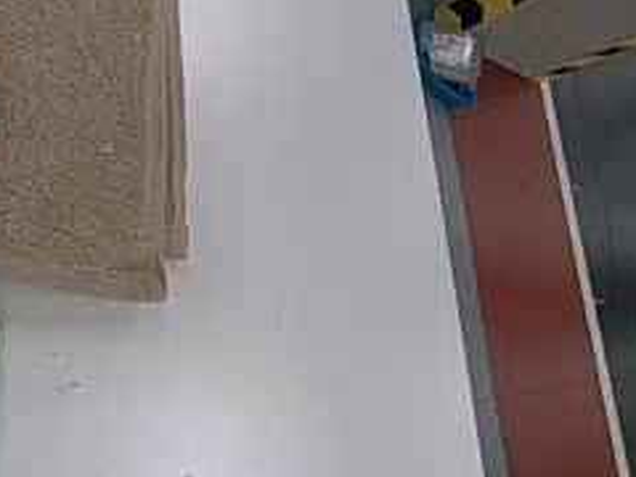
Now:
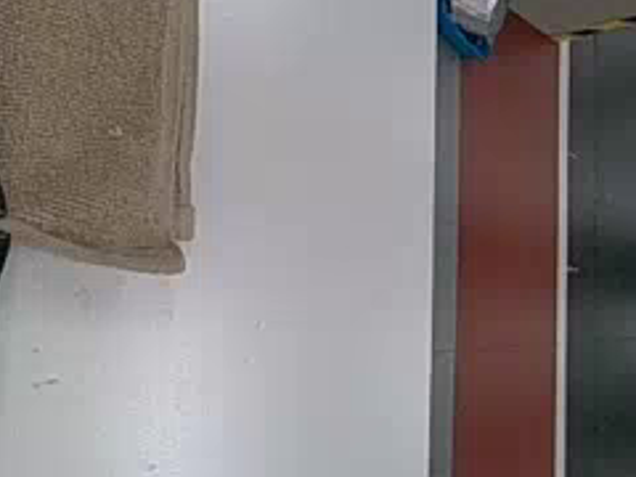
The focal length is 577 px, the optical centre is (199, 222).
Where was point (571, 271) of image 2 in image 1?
[598, 303]
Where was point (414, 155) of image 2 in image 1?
[412, 160]
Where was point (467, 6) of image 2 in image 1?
[445, 58]
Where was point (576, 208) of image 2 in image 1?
[589, 240]
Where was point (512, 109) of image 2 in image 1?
[506, 150]
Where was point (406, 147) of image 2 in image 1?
[403, 152]
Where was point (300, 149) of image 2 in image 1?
[298, 156]
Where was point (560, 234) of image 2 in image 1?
[579, 268]
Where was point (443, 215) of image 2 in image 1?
[457, 260]
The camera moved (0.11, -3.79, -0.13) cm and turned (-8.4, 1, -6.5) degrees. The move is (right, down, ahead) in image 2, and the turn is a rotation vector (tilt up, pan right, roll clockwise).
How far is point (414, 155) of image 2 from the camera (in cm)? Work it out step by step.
In image 1: (412, 160)
Lens distortion: small
Corrected for the turn = (412, 160) rotated by (8.4, -1, 6.5) degrees = (416, 98)
Parallax in y = 98 - 155 = -57 px
Pixels from centre = 98 - 222 = -124 px
Depth = (focal length * move down - pixels from centre * move ahead) / parallax = (577 * (-3.79) - (-124) * (-0.13)) / (-57) = (-2186.83 - 16.12) / (-57) = -2202.95 / (-57) = 38.6 cm
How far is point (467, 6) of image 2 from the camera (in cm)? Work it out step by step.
In image 1: (445, 58)
Lens distortion: small
Corrected for the turn = (445, 58) rotated by (8.4, -1, 6.5) degrees = (468, -6)
Parallax in y = -6 - 6 = -12 px
Pixels from centre = -6 - 222 = -228 px
Depth = (focal length * move down - pixels from centre * move ahead) / parallax = (577 * (-3.79) - (-228) * (-0.13)) / (-12) = (-2186.83 - 29.64) / (-12) = -2216.47 / (-12) = 184.7 cm
